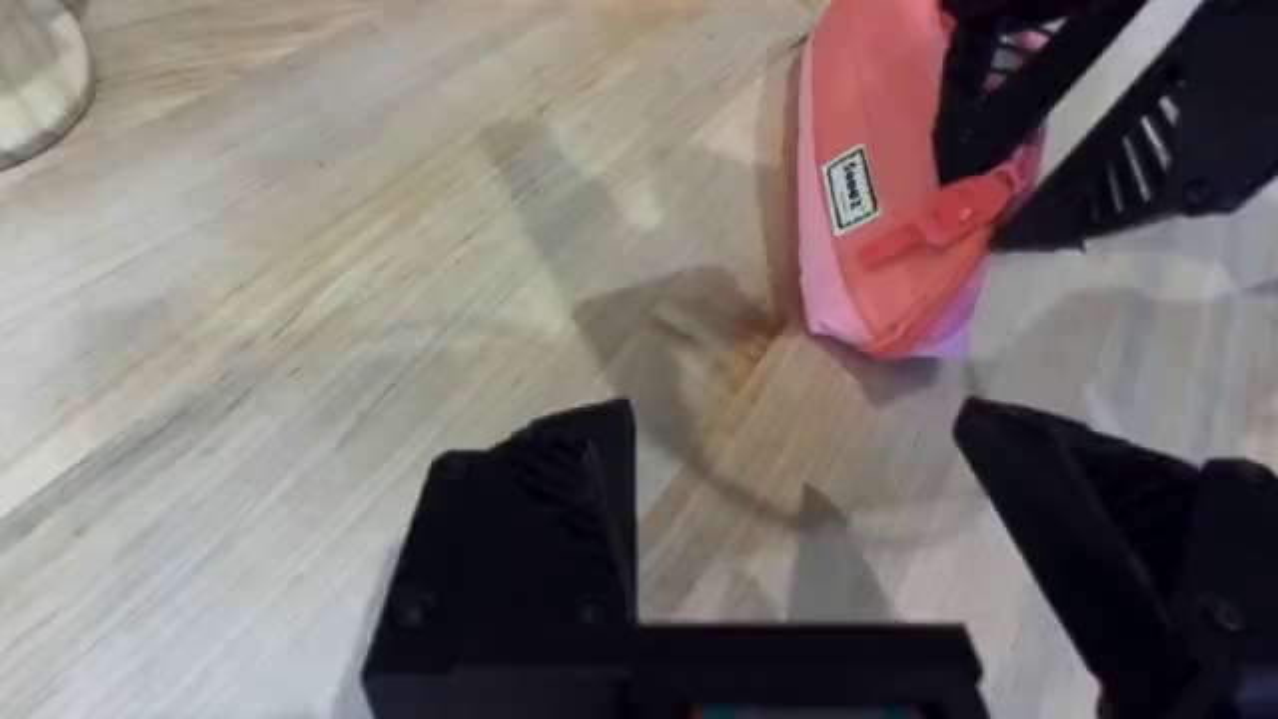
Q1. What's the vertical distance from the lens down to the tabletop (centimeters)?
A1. The camera is at 23.1 centimetres.

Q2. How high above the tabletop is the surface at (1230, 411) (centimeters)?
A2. Its height is 0.0 centimetres.

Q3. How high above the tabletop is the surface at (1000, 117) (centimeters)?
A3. Its height is 11.2 centimetres.

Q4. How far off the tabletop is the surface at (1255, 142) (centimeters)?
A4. It's 15.6 centimetres up.

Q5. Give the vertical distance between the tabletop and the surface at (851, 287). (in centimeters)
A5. It's 3.5 centimetres up.

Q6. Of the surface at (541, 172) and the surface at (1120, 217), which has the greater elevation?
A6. It's the surface at (1120, 217).

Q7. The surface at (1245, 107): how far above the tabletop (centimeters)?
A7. Its height is 15.9 centimetres.

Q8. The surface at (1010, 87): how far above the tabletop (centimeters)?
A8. Its height is 12.0 centimetres.

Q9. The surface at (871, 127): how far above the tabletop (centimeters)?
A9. Its height is 6.0 centimetres.

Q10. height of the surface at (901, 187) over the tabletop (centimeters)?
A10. Its height is 6.6 centimetres.

